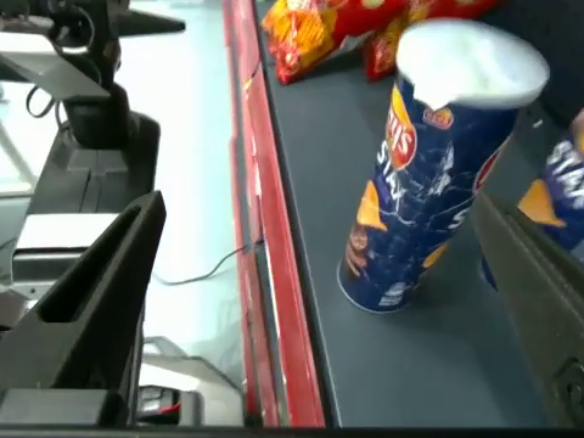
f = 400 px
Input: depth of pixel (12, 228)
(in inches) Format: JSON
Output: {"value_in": 59.7}
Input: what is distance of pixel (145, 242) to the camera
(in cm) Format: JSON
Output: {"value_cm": 11.0}
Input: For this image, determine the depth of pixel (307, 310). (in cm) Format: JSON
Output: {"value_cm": 33.8}
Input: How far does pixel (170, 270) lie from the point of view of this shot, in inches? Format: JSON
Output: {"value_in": 55.2}
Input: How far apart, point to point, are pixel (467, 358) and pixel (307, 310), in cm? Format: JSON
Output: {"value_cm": 12.9}
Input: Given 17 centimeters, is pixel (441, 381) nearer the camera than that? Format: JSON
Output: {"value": false}
